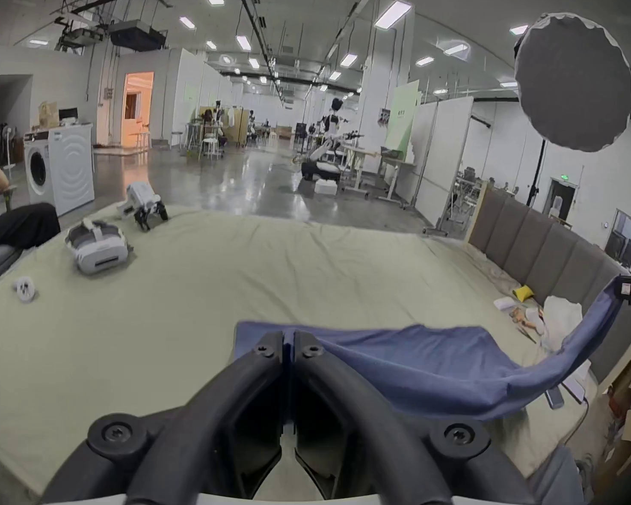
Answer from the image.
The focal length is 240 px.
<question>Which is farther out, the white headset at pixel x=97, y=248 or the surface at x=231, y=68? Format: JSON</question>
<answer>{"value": "surface at x=231, y=68"}</answer>
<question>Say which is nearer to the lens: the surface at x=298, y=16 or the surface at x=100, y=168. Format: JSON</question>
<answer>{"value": "surface at x=100, y=168"}</answer>
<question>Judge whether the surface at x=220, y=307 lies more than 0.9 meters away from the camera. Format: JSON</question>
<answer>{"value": false}</answer>
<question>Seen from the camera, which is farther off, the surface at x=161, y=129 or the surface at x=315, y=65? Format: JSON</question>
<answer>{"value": "surface at x=315, y=65"}</answer>
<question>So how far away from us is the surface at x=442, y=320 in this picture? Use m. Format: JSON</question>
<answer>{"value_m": 0.64}</answer>
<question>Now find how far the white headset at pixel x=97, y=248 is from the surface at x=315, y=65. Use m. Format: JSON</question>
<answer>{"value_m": 7.87}</answer>
